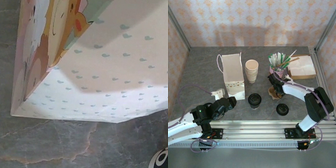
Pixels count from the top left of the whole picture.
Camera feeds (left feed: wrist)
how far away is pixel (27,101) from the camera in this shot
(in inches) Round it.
Approximately 7 in.

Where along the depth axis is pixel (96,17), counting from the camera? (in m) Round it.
The camera is 0.08 m from pixel (96,17).

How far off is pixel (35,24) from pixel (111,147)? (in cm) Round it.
I'd say 14 cm.

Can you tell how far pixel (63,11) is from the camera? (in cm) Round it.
About 12 cm.

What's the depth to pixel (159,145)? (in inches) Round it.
11 in, roughly.

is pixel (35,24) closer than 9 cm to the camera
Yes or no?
no

